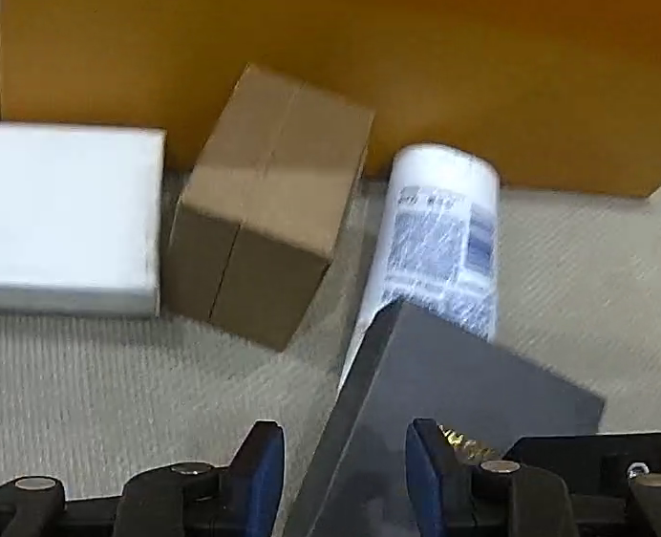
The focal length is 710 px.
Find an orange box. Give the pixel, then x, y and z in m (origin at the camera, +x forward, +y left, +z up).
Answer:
(347,31), at (0.201, -0.005, 0.070)

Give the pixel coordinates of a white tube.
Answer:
(443, 240)

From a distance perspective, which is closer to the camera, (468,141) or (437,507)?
(437,507)

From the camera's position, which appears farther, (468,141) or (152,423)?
(468,141)

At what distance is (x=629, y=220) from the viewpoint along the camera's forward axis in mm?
331

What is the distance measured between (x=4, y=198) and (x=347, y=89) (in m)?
0.111

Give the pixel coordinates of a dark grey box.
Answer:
(455, 375)

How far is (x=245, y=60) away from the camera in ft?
0.664

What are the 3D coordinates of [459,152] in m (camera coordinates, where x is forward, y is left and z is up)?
(0.253, -0.047, 0.042)

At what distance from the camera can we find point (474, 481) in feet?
0.353

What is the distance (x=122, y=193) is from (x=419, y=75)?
0.101m

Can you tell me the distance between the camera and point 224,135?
0.187 metres

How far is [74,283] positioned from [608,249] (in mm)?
238

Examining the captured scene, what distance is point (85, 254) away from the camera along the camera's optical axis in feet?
0.628

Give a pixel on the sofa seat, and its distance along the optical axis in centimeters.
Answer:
(631, 301), 30.1 centimeters

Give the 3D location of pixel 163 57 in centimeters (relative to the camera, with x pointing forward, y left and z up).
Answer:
(19.5, 4.8, 6.1)

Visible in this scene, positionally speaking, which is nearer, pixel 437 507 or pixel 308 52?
pixel 437 507

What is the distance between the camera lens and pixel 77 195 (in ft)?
0.652

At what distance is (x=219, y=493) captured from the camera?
104 mm

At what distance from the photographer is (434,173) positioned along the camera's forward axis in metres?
0.244

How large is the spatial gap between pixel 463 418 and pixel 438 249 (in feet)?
0.196

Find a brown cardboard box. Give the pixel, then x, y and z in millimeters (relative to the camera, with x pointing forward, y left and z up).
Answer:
(266, 204), at (179, 16, 16)
